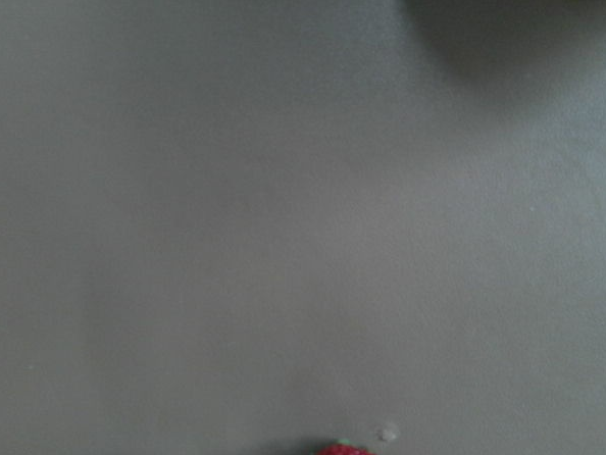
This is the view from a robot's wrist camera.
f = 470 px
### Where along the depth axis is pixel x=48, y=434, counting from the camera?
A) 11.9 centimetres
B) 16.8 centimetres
B

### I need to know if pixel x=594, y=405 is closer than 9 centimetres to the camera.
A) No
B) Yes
A

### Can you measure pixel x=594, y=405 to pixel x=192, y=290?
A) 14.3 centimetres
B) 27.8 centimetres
A

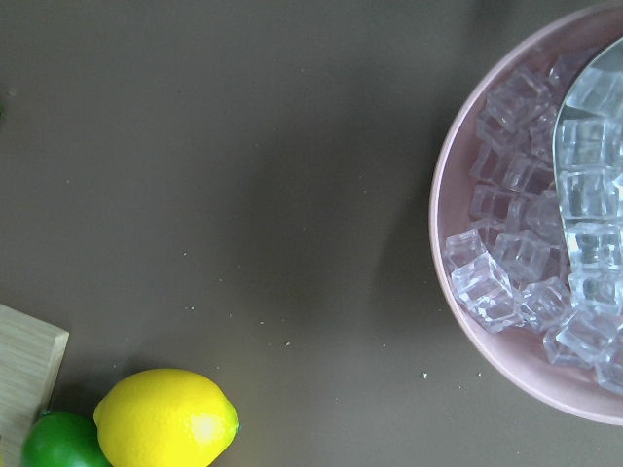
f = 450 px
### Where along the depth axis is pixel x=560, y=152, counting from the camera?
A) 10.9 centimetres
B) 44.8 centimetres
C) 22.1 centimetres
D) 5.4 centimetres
C

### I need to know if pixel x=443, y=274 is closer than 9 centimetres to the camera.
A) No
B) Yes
A

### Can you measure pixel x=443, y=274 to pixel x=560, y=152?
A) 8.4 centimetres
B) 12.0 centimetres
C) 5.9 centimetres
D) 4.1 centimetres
A

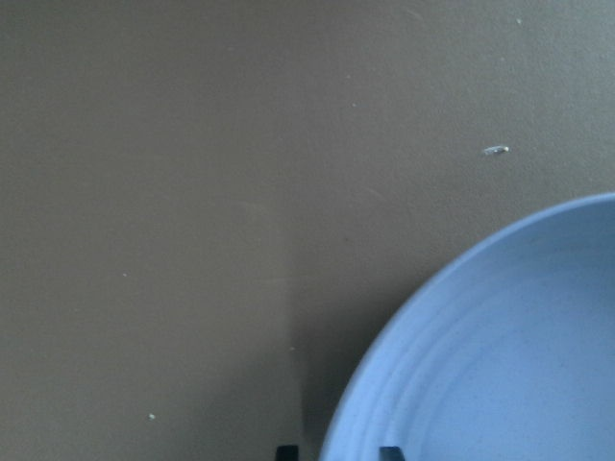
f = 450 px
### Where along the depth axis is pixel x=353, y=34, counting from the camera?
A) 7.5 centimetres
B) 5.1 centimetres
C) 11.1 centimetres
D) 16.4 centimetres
D

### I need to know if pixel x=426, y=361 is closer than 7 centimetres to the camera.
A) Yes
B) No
B

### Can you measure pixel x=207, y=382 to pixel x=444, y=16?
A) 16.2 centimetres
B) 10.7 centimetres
A

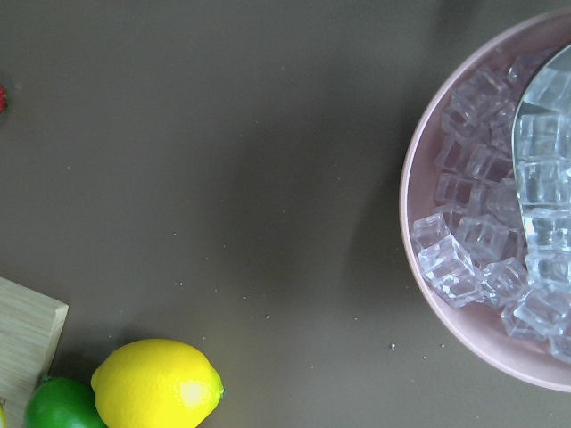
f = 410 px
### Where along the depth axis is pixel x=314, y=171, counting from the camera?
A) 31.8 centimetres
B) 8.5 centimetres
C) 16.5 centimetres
A

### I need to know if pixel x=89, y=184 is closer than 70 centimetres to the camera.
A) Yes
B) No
A

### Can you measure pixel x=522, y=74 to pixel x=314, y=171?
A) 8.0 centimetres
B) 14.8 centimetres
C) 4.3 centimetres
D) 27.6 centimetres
B

